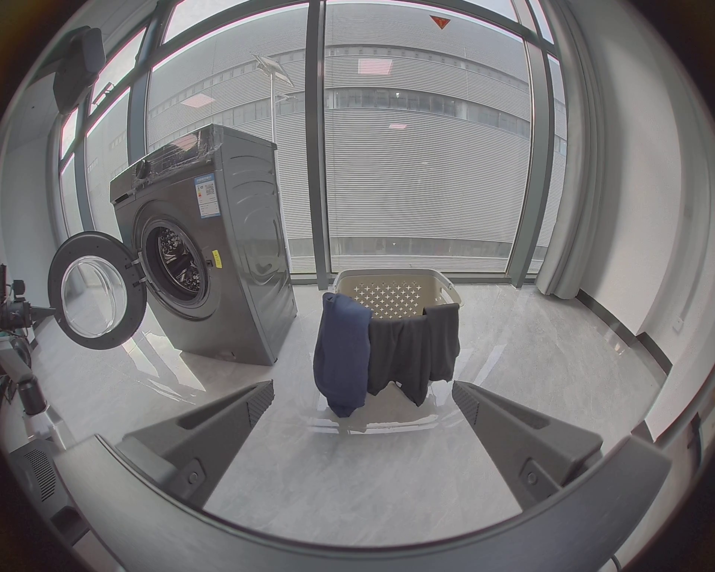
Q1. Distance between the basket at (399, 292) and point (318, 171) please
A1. It comes to 748 mm.

